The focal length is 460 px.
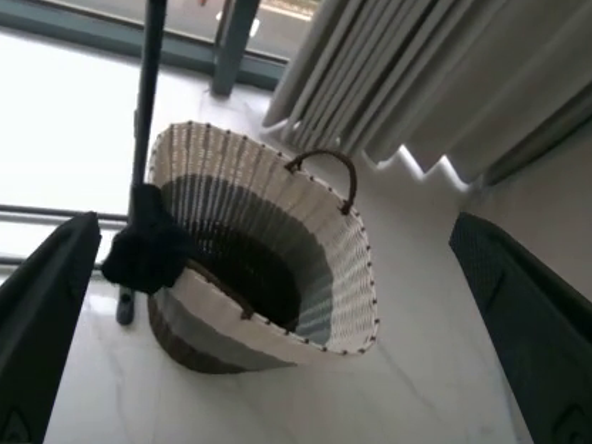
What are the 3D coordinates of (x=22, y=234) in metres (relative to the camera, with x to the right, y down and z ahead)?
(-0.677, 0.029, 1.063)

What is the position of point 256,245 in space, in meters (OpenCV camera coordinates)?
(-0.095, 0.058, 1.109)

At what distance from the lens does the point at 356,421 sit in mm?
1185

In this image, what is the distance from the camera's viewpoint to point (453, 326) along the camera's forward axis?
56.39 inches

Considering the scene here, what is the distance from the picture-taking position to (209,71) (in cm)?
148.0

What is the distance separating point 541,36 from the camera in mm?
1258

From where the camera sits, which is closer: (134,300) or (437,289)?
(134,300)

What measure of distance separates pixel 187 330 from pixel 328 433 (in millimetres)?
493

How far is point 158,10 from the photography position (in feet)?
1.916

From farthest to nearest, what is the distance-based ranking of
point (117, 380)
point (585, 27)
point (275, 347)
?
point (585, 27) > point (117, 380) > point (275, 347)

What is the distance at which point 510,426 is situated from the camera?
1.354 m

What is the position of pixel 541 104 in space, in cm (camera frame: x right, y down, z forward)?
(70.2, -33.7, 141.9)

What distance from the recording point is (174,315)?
895 mm

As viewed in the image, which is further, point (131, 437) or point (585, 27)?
point (585, 27)

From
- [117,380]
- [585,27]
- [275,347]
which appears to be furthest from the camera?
[585,27]

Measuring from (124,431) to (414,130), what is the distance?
120.1 cm

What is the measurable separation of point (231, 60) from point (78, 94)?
0.459 meters

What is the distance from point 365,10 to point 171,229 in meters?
0.758

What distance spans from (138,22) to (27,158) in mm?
570

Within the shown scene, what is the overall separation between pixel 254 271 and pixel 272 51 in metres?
0.778

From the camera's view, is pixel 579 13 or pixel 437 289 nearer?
pixel 579 13

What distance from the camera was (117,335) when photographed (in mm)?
1054

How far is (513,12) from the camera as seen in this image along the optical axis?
118.2 cm
